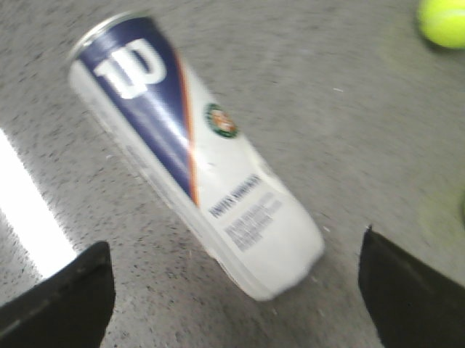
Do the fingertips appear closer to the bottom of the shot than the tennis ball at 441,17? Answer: Yes
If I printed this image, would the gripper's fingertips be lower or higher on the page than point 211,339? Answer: Higher
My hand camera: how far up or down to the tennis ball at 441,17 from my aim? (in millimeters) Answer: Up by 82mm
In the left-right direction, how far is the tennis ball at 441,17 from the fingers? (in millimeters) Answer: Right by 187mm
